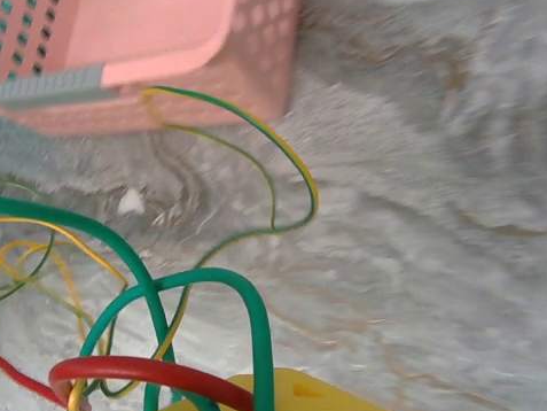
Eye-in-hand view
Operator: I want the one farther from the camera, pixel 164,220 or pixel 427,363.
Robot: Given pixel 164,220 and pixel 427,363, the farther one from the lens is pixel 164,220.
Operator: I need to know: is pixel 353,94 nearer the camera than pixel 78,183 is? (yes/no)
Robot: Yes.
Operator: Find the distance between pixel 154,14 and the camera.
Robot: The image puts pixel 154,14 at a depth of 0.317 m.
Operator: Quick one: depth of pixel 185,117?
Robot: From the viewpoint of this photo, pixel 185,117 is 0.259 m away.
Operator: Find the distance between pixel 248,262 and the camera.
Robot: Pixel 248,262 has a depth from the camera of 0.240 m.
